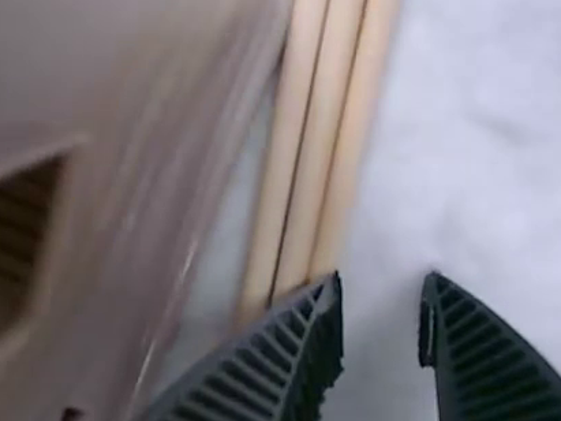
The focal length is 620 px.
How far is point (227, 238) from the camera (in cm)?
13.1
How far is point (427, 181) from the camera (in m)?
0.117
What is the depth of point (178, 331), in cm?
14.1
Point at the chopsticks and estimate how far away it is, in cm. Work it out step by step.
Pixel: (344, 63)
Endpoints: (280, 79), (376, 101)
Apparent span = sqrt((376 - 280)**2 + (101 - 79)**2) = 98 px
Real span ~ 1.8 cm
Distance from the camera = focal length * real span / apparent span = 620 * 1.8 / 98 = 11.4 cm
